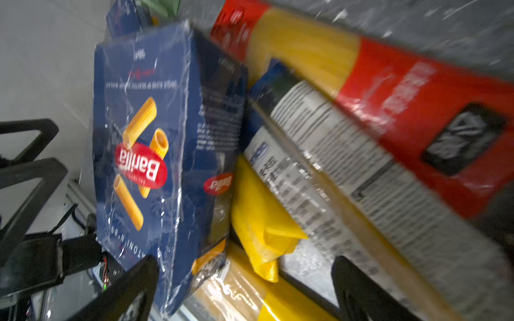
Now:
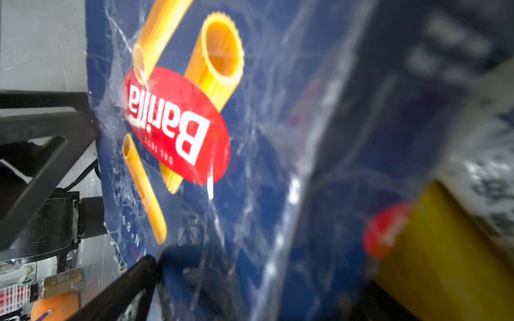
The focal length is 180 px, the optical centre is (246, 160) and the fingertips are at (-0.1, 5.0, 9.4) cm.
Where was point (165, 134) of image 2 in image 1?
[140, 171]
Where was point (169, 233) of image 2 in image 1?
[144, 220]
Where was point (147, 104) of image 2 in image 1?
[131, 158]
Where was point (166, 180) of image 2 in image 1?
[142, 193]
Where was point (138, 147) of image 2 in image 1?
[125, 180]
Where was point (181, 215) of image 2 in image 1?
[150, 207]
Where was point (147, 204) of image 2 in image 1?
[130, 209]
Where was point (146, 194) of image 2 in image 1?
[129, 204]
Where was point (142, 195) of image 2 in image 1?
[126, 206]
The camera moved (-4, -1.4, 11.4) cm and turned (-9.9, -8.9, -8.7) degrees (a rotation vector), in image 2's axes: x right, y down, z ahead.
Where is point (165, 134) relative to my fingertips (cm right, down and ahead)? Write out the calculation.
Same point in image 1: (140, 171)
Lens distortion: small, but non-square pixels can throw off triangulation
Estimated depth ≈ 7.5 cm
Right of the camera = (x - centre x) · depth / focal length = (165 - 246) · 7.5 / 180 = -3.4 cm
Down from the camera = (y - centre y) · depth / focal length = (134 - 160) · 7.5 / 180 = -1.1 cm
From the fingertips = (right, down, depth) - fingertips = (-3.4, -1.1, 7.5) - (-0.1, 5.0, 9.4) = (-3.3, -6.1, -1.9) cm
Between the fingers? no
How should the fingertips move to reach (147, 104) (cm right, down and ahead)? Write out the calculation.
Same point in image 1: (131, 158)
Lens distortion: small, but non-square pixels can throw off triangulation
Estimated depth ≈ 8.2 cm
Right of the camera ≈ -4.5 cm
Down from the camera ≈ -2.4 cm
From the fingertips = (right, down, depth) - fingertips = (-4.5, -2.4, 8.2) - (-0.1, 5.0, 9.4) = (-4.4, -7.4, -1.2) cm
Between the fingers? no
